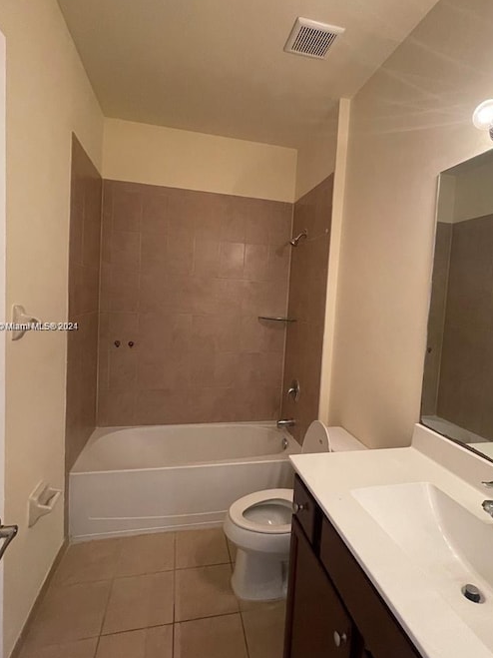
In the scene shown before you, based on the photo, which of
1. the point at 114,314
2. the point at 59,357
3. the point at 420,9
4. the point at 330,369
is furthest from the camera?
the point at 114,314

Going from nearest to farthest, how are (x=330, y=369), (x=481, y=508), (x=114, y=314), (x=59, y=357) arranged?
(x=481, y=508)
(x=59, y=357)
(x=330, y=369)
(x=114, y=314)

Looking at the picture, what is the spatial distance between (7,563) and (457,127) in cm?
224

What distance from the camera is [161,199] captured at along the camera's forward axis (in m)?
2.69

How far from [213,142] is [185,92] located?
610 mm

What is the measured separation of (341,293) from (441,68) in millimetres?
1102

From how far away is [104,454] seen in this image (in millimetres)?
2591

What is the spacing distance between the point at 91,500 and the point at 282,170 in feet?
8.67

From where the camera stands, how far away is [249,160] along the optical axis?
278 cm

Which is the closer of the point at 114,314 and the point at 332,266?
the point at 332,266

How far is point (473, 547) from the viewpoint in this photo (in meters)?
0.91

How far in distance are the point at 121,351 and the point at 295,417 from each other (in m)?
1.38

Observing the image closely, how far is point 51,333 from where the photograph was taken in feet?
5.59

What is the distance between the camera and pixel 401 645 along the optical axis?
0.64m

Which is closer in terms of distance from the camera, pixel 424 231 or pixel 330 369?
pixel 424 231

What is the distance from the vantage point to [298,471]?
115 centimetres

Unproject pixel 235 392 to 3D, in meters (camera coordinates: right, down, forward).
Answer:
(-0.08, 0.52, 2.96)

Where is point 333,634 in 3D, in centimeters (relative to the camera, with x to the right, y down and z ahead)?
(23, 79, 92)

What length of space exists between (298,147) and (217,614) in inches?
117

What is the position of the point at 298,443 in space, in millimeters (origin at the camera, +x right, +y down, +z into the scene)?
(384, 821, 2566)

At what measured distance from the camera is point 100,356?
272cm

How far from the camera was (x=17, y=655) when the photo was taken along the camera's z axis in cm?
146

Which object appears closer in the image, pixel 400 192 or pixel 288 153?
pixel 400 192
